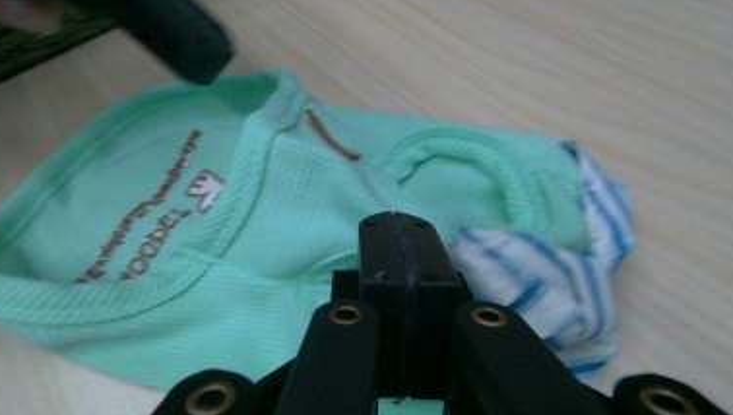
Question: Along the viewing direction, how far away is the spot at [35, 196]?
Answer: 7.7 in

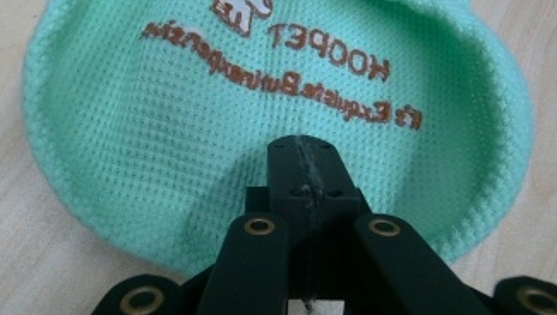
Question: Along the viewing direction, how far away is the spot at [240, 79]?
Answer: 3.8 in

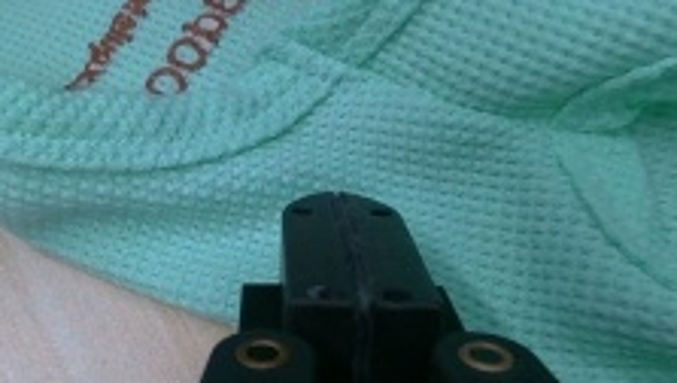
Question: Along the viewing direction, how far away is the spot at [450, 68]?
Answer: 4.2 in

